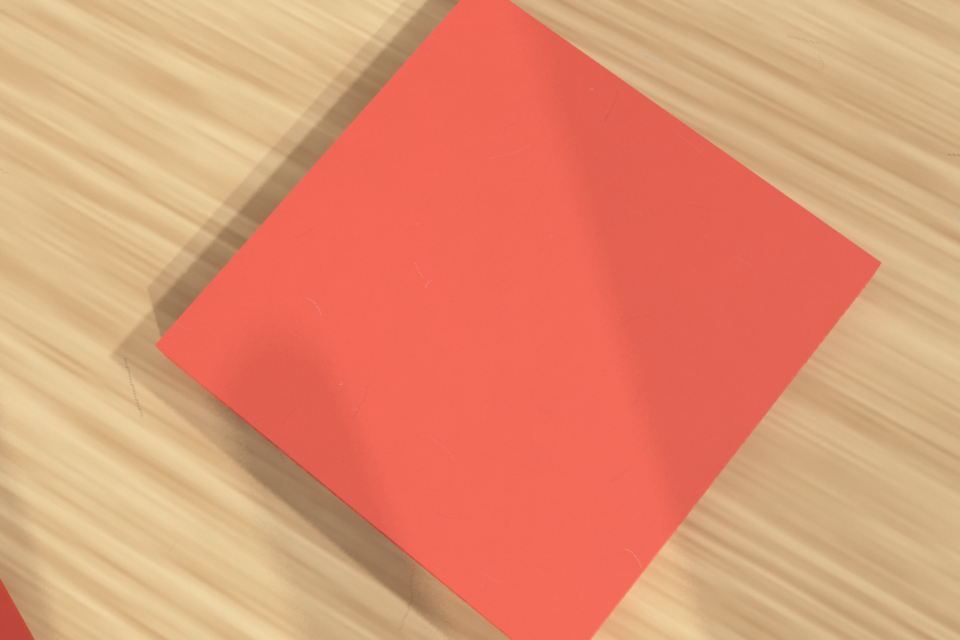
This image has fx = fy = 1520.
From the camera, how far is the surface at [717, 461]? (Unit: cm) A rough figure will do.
29 centimetres
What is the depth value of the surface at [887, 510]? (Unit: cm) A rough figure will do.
30 centimetres
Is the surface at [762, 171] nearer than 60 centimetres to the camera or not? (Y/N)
Y
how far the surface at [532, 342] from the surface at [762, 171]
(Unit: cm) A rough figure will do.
6 centimetres
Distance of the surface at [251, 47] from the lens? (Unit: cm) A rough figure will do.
33 centimetres
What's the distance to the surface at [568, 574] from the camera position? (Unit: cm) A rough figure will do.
29 centimetres
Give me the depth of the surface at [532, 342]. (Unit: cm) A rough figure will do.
30 centimetres
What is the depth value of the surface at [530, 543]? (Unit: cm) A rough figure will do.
29 centimetres
